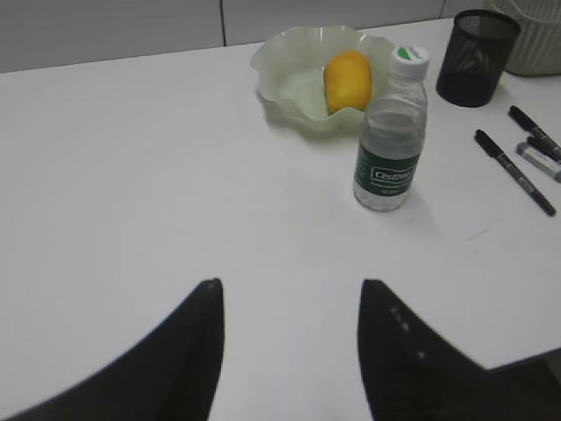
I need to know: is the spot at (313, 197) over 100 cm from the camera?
no
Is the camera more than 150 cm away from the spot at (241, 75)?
no
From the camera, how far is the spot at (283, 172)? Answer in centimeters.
~50 cm
